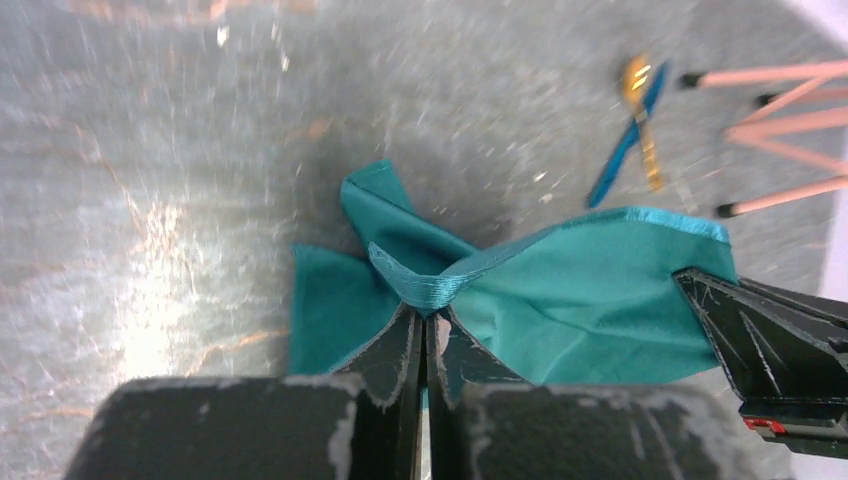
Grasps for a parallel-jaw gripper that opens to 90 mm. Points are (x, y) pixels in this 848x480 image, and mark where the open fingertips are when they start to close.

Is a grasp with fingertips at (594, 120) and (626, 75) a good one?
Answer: No

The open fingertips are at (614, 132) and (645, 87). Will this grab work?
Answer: No

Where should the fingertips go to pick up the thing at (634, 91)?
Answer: [[617, 101], [634, 53]]

